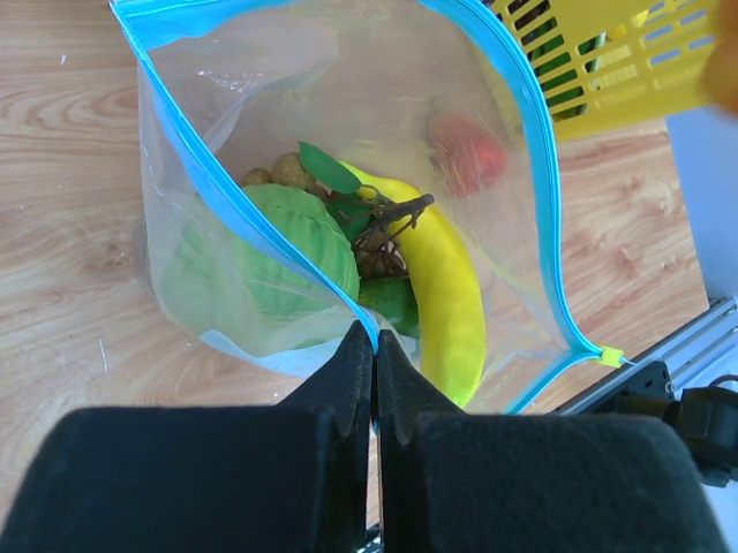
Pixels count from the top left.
Looking down the gripper's axis, the fingertips are behind the yellow banana at x=444, y=281 by 0.072 m.
Compared with the jaws, the yellow banana at x=444, y=281 is off to the right.
Moving straight along its axis, the tool tip reaches the level of the basket at x=616, y=63 after 0.265 m.
With the gripper as reference, the basket at x=616, y=63 sits to the right.
